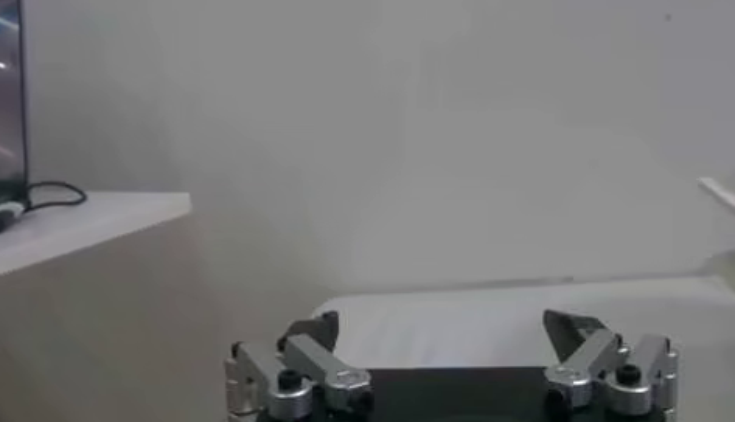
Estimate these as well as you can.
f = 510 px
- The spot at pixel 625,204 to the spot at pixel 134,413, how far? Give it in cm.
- The distance is about 87.3 cm.
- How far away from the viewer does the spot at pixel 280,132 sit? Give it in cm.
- Maybe 71.8 cm.
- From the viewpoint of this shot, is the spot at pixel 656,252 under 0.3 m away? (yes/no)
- no
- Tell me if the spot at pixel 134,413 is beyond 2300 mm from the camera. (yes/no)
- no
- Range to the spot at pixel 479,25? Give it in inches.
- That's 24.0 in.
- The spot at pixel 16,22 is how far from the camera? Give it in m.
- About 0.622 m from the camera.
